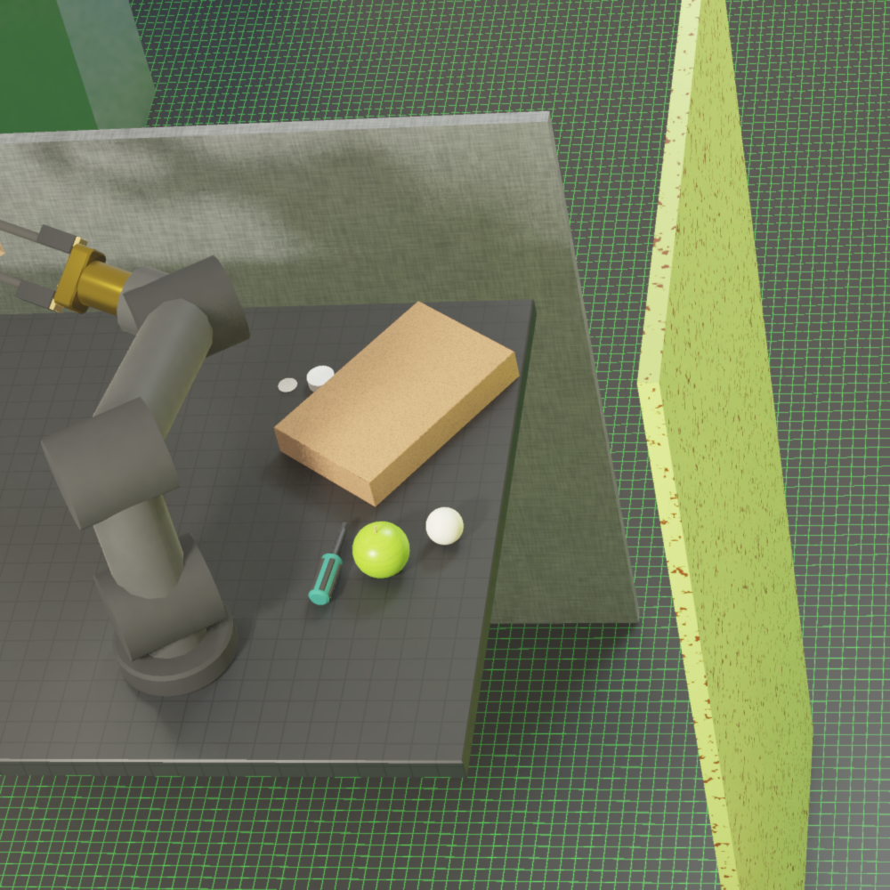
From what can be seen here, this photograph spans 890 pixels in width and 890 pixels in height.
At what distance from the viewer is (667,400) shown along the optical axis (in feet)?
9.18

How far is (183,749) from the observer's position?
3.30 meters

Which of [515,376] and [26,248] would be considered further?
[26,248]

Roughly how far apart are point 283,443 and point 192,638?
12.97 inches

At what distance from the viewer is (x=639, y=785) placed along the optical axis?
427.0cm

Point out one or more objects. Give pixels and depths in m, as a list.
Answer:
- cap [319, 376]: 3.652 m
- screwdriver [328, 570]: 3.413 m

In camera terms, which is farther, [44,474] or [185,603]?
[44,474]

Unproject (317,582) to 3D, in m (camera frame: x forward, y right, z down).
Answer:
(3.404, -0.146, 0.157)

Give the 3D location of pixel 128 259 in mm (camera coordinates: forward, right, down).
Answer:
(4047, -429, -252)

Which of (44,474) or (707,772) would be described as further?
(44,474)

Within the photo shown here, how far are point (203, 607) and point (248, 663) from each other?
108 millimetres

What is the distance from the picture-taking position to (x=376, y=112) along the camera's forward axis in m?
5.40

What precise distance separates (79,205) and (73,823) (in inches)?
38.14

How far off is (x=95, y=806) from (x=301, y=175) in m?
1.07

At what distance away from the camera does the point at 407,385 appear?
3.58 m

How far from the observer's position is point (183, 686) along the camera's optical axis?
334.1 centimetres

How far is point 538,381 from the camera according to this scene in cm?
412.1

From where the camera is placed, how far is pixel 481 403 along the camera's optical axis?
3580mm
